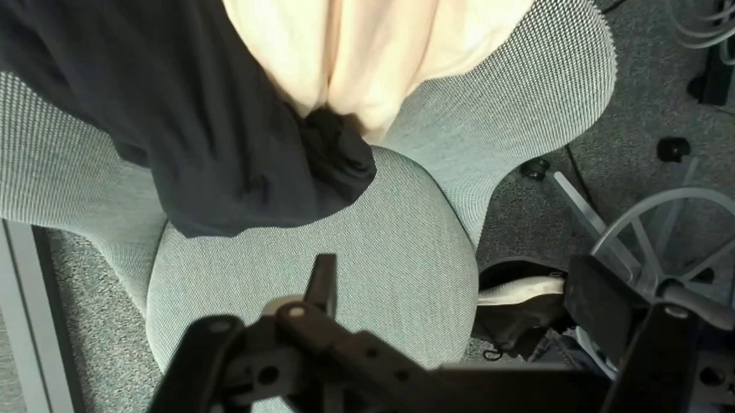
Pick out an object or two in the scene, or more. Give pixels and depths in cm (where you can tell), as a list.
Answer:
- black bag (517, 315)
- grey chair (400, 260): 57.2 cm
- black cloth (218, 144): 19.5 cm

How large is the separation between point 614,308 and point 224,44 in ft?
0.571

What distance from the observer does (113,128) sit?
0.181 metres

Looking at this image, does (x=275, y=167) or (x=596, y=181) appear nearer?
(x=275, y=167)

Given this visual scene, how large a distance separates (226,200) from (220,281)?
349 mm

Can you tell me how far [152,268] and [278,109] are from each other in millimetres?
430

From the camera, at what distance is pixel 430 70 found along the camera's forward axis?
0.244 metres

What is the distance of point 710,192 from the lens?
100.3 centimetres

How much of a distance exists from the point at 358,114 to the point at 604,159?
119.9cm

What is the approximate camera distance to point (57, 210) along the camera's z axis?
12.06 inches

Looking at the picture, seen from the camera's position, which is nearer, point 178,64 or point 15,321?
point 178,64

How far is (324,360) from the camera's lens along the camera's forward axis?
9.3cm

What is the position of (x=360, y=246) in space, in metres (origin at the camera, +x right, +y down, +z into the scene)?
(-0.009, 0.051, 0.556)

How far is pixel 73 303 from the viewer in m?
1.023

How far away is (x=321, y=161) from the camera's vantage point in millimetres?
256

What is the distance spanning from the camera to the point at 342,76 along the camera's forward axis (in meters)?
0.218

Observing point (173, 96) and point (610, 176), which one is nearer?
point (173, 96)

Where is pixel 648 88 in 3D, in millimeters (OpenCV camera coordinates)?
(795, -333, 1213)
